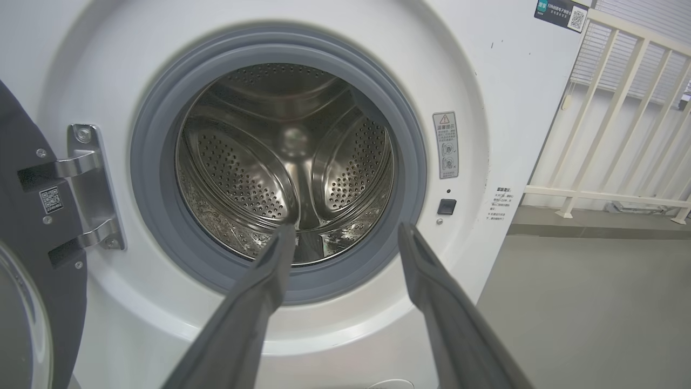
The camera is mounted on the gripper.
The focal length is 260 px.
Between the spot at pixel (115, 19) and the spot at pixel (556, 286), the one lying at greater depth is the spot at pixel (556, 286).
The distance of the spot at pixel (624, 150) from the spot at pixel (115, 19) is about 199.8 cm.
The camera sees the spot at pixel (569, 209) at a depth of 139.0 cm.
